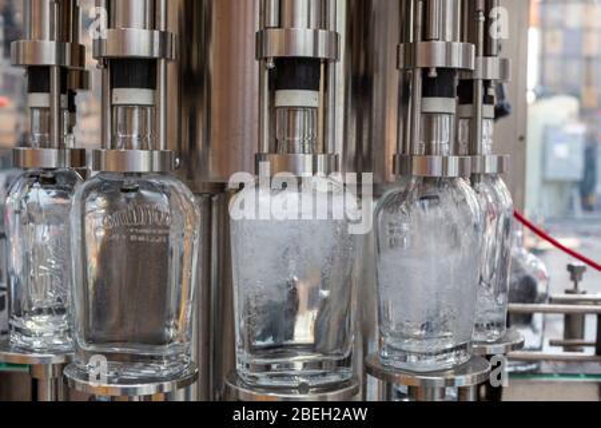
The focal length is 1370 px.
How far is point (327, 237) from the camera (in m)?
1.057
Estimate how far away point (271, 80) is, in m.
1.061
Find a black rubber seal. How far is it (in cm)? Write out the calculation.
Position in the image: (297, 74)
Endpoints: (273, 75), (321, 74)
Span in the image = √((321 - 273)² + (75 - 74)²) = 48 px
Real span ≈ 3.7 cm
Depth = focal length · real span / span in the image = 1370 · 3.7 / 48 = 105.6 cm
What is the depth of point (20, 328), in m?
1.168
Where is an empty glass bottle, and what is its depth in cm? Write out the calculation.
Position in the image: (493, 232)
Endpoints: (472, 84), (498, 339)
Span in the image = √((498 - 472)² + (339 - 84)²) = 256 px
Real span ≈ 23.5 cm
Depth = focal length · real span / span in the image = 1370 · 23.5 / 256 = 125.8 cm
